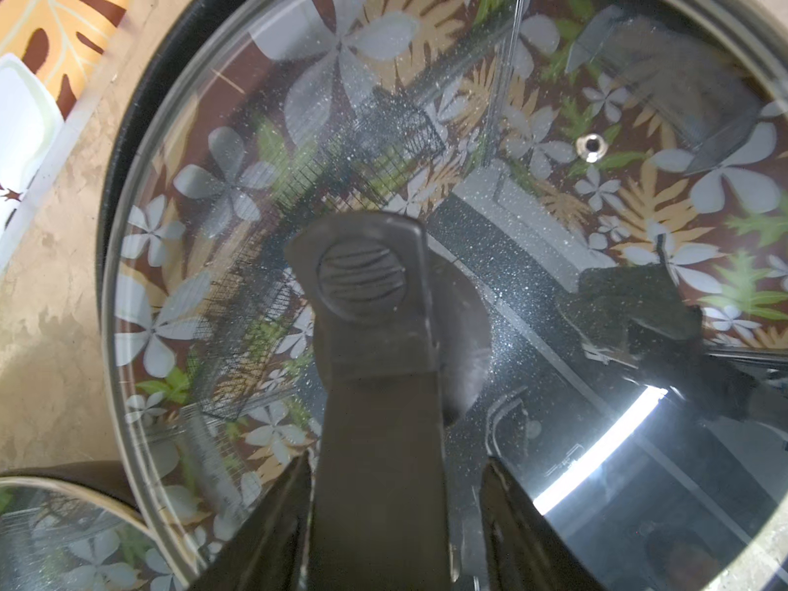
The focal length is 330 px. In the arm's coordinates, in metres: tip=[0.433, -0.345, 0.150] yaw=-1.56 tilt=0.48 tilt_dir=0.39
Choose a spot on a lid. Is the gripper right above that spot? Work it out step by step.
Lid: at (19, 532)
Going straight down, the gripper lands at: (399, 477)
Error right in the picture ≈ -0.322 m
Error up in the picture ≈ -0.133 m
Picture right, in the arm's axes = (cos(yaw), sin(yaw)) = (cos(-1.56), sin(-1.56)) = (0.011, -1.000)
Picture up, in the arm's axes = (-sin(yaw), cos(yaw)) = (1.000, 0.011)
Move = error right × picture right + error up × picture up = -0.322 × (0.011, -1.000) + (-0.133) × (1.000, 0.011) = (-0.137, 0.321) m
Target = tip + move = (0.433, -0.345) + (-0.137, 0.321) = (0.296, -0.024) m
Length of the move = √((-0.137)² + 0.321²) = 0.349 m
Lined up (within 0.02 m)? 0.349 ≥ 0.02, so no
